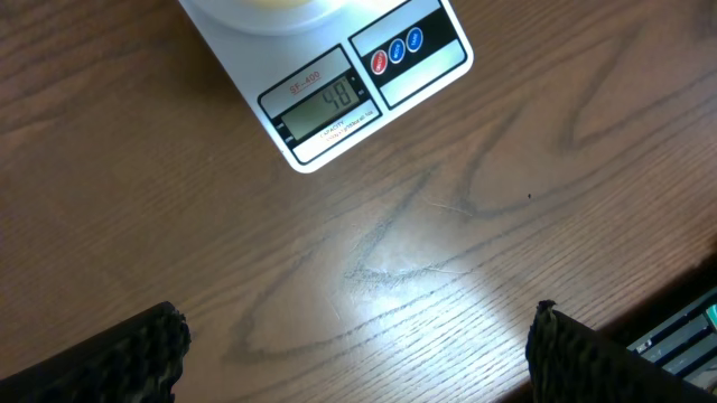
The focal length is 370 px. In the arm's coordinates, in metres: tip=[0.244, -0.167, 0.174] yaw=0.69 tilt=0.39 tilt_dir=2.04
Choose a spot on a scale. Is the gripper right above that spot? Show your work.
Scale: pixel (334, 63)
Where the gripper would land: (338, 228)
Offset right in the image ≈ -0.005 m
Offset up in the image ≈ 0.115 m
Image right, in the arm's axes = (cos(yaw), sin(yaw)) = (cos(0.69), sin(0.69)) = (0.771, 0.637)
Image up, in the arm's axes = (-sin(yaw), cos(yaw)) = (-0.637, 0.771)
Move = offset right × image right + offset up × image up = -0.005 × (0.771, 0.637) + 0.115 × (-0.637, 0.771) = (-0.077, 0.085) m
New position = tip + move = (0.244, -0.167) + (-0.077, 0.085) = (0.167, -0.082) m
Length of the move = √((-0.077)² + 0.085²) = 0.115 m
Lined up (within 0.02 m)? 0.115 ≥ 0.02, so no
